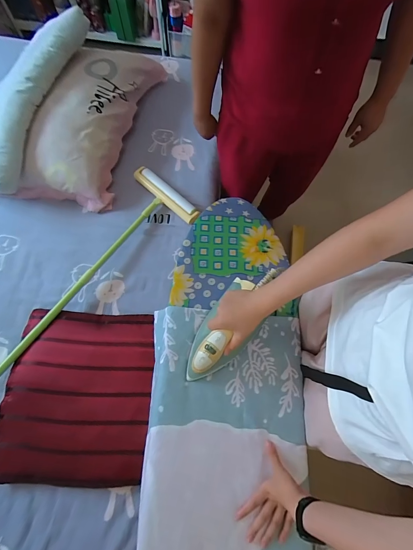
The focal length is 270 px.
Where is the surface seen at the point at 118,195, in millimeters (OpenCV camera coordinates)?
(-304, -277, 957)

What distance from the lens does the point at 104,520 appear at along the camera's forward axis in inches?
25.84

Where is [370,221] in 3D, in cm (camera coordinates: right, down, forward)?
(20.9, -6.8, 34.2)

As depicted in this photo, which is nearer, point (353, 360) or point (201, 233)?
point (353, 360)

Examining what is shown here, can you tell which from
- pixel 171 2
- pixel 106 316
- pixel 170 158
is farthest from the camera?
pixel 171 2

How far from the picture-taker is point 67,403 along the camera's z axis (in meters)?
0.693

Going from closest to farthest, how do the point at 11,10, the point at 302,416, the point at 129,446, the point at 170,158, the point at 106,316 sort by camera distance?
1. the point at 302,416
2. the point at 129,446
3. the point at 106,316
4. the point at 170,158
5. the point at 11,10

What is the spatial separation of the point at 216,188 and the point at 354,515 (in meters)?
0.928

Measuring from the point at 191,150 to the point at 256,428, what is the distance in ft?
3.044

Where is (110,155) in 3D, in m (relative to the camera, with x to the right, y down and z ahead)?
(-0.327, -0.409, 0.943)

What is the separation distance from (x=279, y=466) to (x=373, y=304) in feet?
1.133

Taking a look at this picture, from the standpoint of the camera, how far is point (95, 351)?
73.9 centimetres

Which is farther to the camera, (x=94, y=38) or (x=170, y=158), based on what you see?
(x=94, y=38)

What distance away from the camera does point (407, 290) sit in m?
0.349

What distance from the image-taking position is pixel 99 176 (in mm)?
905

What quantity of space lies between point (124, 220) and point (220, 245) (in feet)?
1.349

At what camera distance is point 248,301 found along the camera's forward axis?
0.470m

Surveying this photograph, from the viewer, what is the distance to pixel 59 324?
2.520 ft

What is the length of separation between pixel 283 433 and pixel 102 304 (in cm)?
60.1

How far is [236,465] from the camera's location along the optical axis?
20.46 inches

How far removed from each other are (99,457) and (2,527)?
285mm

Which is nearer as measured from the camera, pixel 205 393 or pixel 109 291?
pixel 205 393

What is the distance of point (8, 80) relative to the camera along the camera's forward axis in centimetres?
80.0
